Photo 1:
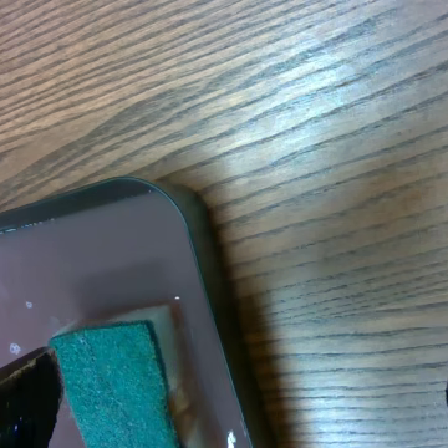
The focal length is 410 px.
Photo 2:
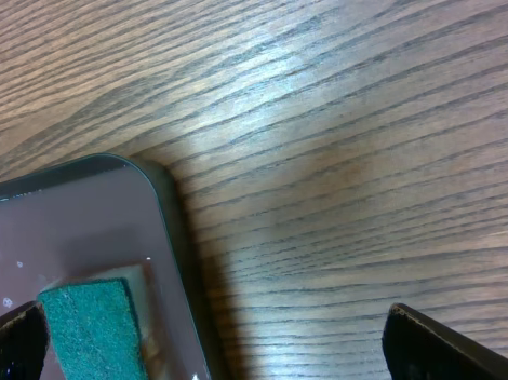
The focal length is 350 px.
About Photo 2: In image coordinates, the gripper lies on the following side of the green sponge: right.
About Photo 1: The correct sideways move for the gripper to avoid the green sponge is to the right.
